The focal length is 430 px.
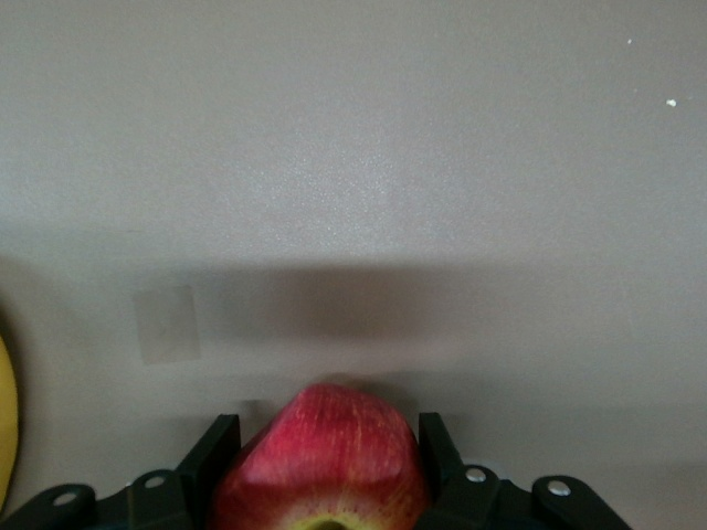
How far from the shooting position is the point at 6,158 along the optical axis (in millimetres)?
163

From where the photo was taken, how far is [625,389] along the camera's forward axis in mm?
170

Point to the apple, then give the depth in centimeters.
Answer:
[320,463], 12.0 centimeters

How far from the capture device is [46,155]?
163mm

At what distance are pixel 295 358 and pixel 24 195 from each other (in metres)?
0.122

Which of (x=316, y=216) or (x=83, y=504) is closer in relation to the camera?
(x=83, y=504)

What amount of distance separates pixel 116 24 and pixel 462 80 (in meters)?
0.133

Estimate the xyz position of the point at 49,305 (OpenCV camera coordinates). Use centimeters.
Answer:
(-12.1, 1.4, 16.6)

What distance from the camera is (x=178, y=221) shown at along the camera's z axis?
0.541ft

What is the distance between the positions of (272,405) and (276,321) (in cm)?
3.4

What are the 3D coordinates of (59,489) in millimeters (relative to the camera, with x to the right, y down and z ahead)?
(-73, 54, 103)

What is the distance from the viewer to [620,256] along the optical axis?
167 millimetres

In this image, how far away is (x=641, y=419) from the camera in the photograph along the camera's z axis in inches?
6.72

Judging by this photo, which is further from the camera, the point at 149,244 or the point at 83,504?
the point at 149,244

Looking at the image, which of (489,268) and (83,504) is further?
(489,268)

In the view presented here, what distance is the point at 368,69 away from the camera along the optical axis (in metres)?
0.162

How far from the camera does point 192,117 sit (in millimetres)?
163

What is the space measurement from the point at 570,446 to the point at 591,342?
0.043 metres
